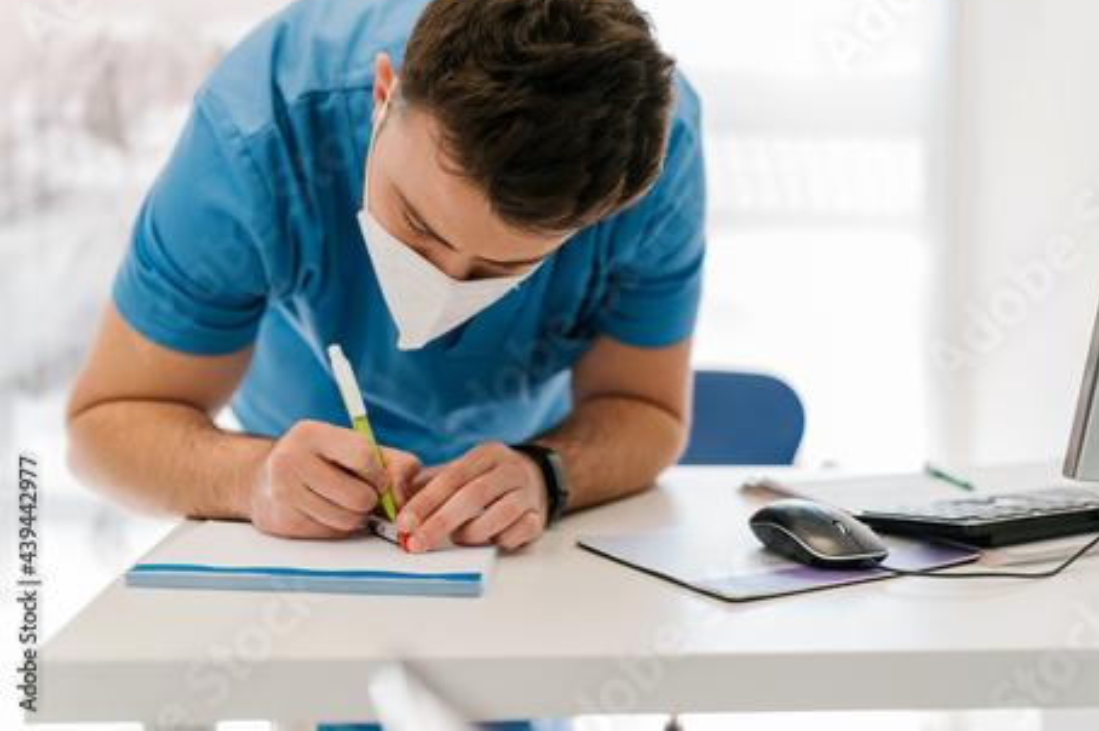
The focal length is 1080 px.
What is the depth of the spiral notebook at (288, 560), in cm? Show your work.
Endpoints: (146, 555), (493, 567)
Actual span ≈ 25.5 cm
Span in the image = √((493 − 146)² + (567 − 555)²) = 347 px
Depth = focal length × actual span / span in the image = 1080 × 25.5 / 347 = 79.4 cm
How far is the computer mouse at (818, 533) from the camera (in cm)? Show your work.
Endpoints: (749, 517), (887, 556)
Actual span ≈ 11.6 cm
Span in the image = √((887 − 749)² + (556 − 517)²) = 143 px
Depth = focal length × actual span / span in the image = 1080 × 11.6 / 143 = 87.6 cm
